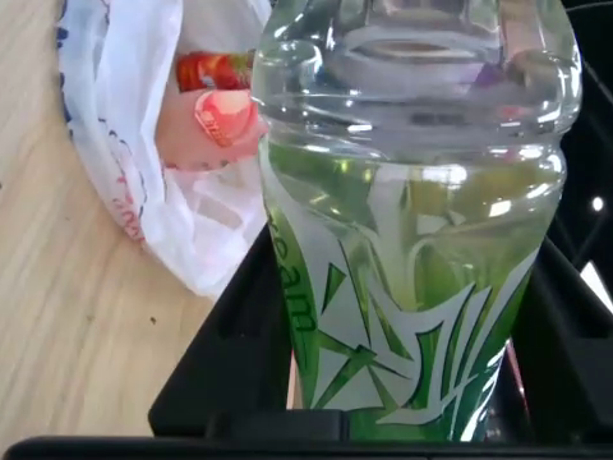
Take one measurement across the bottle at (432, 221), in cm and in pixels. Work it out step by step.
True size ≈ 5.5 cm
Endpoints: (271, 221), (551, 221)
Apparent size = 551 - 271 = 280 px
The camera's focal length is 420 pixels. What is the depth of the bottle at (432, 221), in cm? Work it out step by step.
Depth = focal length × true size / apparent size = 420 × 5.5 / 280 = 8.2 cm
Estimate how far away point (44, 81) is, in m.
0.22
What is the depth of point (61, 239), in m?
0.22
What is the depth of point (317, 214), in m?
0.07
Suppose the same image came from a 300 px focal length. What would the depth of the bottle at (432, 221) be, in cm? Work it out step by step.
Depth = focal length × true size / apparent size = 300 × 5.5 / 280 = 5.9 cm
